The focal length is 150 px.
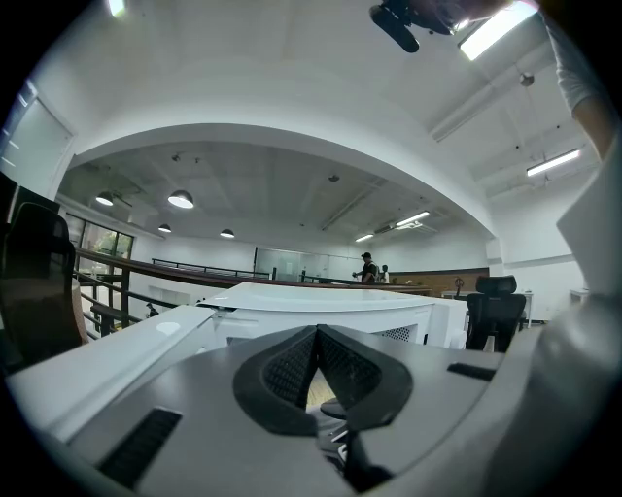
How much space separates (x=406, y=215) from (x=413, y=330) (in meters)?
4.912

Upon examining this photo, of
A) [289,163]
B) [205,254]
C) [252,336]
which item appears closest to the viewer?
[252,336]

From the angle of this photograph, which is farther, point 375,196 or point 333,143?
point 375,196

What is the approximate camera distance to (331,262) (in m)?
5.551

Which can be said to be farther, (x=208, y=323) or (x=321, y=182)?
(x=321, y=182)

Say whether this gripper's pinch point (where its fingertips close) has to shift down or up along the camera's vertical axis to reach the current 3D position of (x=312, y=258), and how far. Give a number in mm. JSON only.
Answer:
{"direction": "down", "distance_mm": 241}

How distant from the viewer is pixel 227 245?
15.794 ft

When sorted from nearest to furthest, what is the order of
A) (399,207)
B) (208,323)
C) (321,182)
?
(208,323)
(321,182)
(399,207)

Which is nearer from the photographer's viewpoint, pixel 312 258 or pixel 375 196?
pixel 375 196

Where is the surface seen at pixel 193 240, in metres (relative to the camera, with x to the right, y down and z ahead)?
(-4.305, -0.391, 4.462)

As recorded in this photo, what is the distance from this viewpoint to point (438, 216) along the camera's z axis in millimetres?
3690

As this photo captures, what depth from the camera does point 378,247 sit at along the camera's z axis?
5840 millimetres

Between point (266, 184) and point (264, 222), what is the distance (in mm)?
1922

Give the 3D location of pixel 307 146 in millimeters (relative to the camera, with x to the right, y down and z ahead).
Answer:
(-45, -945, 1151)

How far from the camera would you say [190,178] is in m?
2.920

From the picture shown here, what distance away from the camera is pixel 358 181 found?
3.089 meters

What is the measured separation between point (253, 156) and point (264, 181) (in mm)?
780

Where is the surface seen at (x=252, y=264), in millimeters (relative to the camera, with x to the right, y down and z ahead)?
(-2153, 485, 4991)

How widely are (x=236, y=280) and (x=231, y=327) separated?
783mm

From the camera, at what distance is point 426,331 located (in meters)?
0.202

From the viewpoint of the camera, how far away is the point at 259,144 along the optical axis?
44.04 inches

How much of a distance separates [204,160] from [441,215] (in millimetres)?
6433

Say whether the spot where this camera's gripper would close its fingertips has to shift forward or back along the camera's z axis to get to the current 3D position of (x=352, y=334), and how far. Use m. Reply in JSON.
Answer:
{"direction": "back", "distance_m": 0.022}

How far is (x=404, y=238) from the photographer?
194.09 inches

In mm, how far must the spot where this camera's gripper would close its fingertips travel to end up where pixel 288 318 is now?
48

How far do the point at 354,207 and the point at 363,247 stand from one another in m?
2.230

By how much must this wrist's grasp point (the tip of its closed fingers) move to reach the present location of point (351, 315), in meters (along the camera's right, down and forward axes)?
(0.037, 0.023, 0.051)
